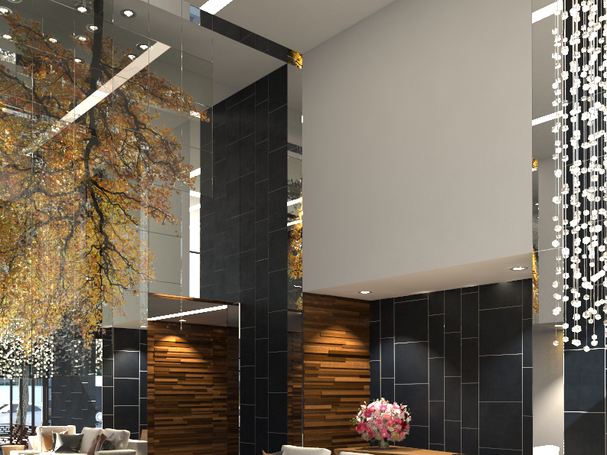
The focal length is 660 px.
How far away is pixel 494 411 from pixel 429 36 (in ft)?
14.1

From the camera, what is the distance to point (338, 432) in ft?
28.4

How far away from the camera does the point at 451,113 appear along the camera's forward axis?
24.5ft

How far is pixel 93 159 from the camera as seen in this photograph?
7.57m

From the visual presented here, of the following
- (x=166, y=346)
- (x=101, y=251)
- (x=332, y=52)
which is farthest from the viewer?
(x=166, y=346)

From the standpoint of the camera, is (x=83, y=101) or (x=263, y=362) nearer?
(x=83, y=101)

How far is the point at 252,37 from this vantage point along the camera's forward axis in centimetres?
907

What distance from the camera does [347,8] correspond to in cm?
851

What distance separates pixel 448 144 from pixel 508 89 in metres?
0.78

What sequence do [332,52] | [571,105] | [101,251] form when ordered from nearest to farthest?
1. [571,105]
2. [101,251]
3. [332,52]

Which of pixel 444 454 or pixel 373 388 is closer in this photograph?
pixel 444 454

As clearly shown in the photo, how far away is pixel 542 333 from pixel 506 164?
5.62 feet

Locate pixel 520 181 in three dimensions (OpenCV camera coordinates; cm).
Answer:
(208, -41, 670)

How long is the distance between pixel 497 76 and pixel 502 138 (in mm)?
629

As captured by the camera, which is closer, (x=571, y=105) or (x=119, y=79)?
(x=571, y=105)

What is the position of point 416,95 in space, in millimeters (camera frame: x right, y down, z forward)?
(1231, -1400, 7892)

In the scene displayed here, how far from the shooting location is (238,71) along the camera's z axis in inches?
391

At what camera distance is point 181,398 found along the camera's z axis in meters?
12.0

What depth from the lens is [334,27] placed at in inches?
350

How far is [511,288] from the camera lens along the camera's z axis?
7.96 m

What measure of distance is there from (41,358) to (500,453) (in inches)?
210

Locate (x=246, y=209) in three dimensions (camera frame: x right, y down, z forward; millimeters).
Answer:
(-826, -238, 9916)

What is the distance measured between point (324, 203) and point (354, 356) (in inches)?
85.4
